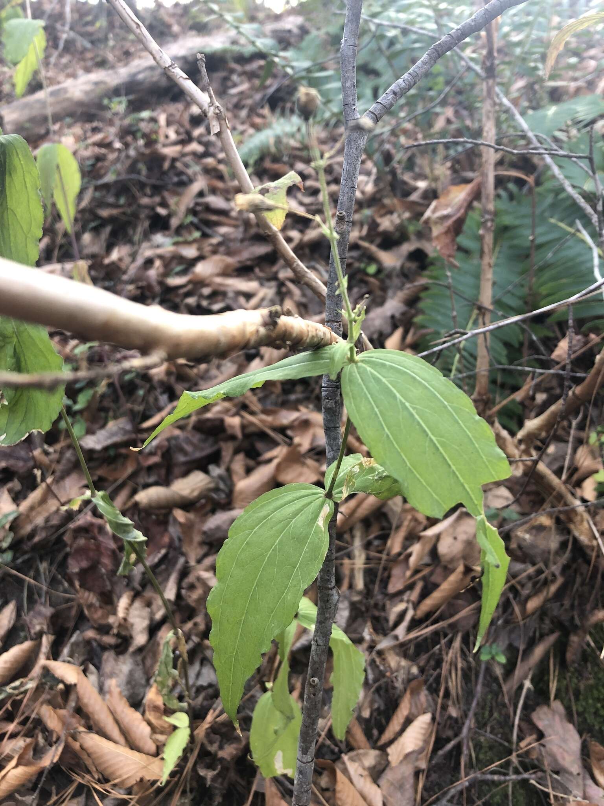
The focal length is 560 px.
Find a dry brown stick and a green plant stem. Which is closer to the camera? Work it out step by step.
Dry brown stick: pixel (488, 220), depth ≈ 55.1 cm
Green plant stem: pixel (143, 563), depth ≈ 42.3 cm
Depths: 42.3 < 55.1
Closer to the camera: green plant stem
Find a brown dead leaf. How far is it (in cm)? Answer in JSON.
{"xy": [560, 745], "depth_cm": 46.1}
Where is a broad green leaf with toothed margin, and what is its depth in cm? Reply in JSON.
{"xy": [264, 579], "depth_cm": 27.7}
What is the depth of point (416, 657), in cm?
51.4
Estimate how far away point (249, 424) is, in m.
0.683
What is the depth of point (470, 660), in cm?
50.7
